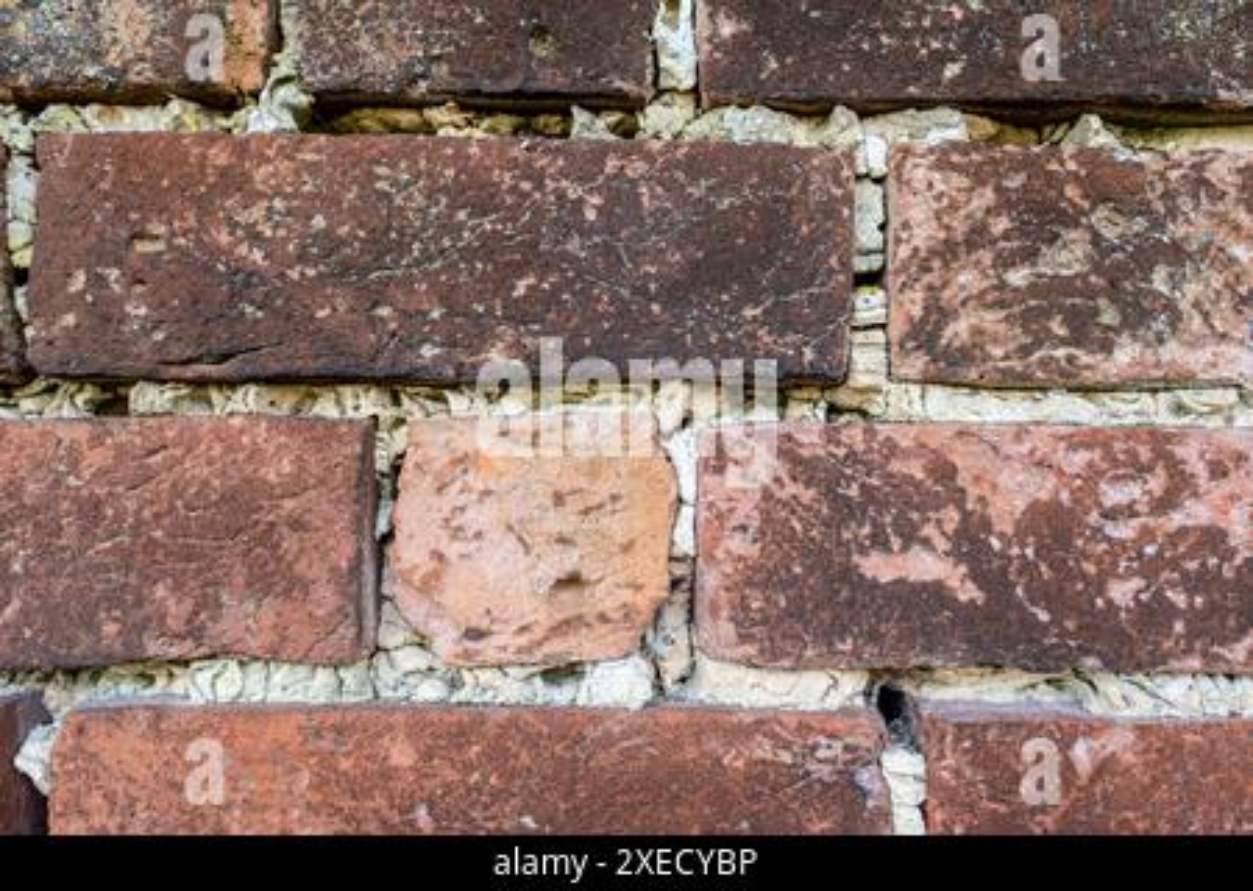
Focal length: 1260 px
Checking: how far is the red brick seen at (469, 767) from my camera right now, in m?
Answer: 0.333 m.
What is the longest measurement of the red brick seen at (469, 767), in m?
Answer: 0.216 m.
